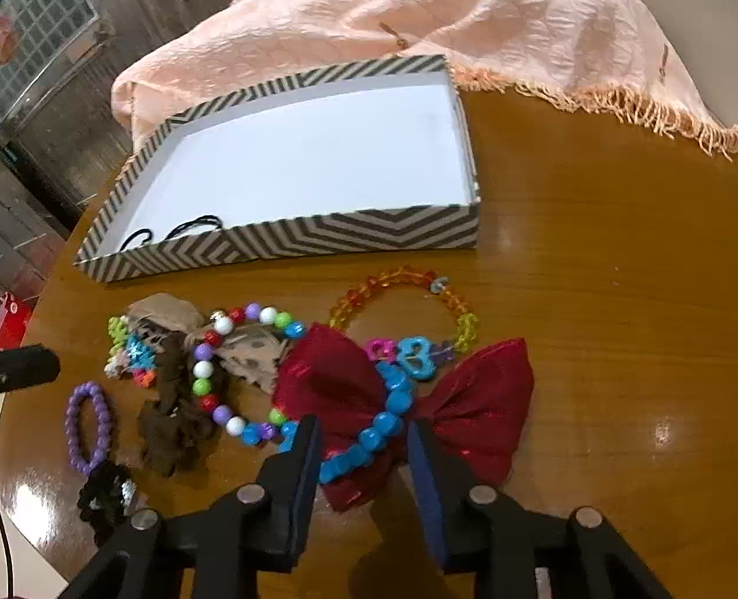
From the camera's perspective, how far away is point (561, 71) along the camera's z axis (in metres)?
0.26

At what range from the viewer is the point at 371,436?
0.429 feet

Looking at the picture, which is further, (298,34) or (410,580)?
(298,34)

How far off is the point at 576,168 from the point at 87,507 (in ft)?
1.38

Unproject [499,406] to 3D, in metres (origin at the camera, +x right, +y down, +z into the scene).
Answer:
(0.051, 0.041, 0.128)

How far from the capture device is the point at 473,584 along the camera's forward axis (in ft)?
0.36

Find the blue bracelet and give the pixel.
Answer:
(370,437)

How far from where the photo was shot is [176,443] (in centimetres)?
15.1

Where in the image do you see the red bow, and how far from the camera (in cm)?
(464, 402), 13.0 cm

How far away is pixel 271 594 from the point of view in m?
0.12

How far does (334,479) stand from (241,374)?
78 mm

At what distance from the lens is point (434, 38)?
325 mm

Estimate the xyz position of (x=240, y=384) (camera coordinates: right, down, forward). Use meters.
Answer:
(-0.071, 0.046, 0.184)

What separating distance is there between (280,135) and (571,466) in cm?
34.1

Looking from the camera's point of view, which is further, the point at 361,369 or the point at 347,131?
the point at 347,131

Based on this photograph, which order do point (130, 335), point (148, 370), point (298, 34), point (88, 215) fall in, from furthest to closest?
point (88, 215)
point (298, 34)
point (130, 335)
point (148, 370)

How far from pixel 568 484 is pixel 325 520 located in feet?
0.37

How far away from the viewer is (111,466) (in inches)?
6.59

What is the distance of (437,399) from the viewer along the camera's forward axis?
5.24 inches
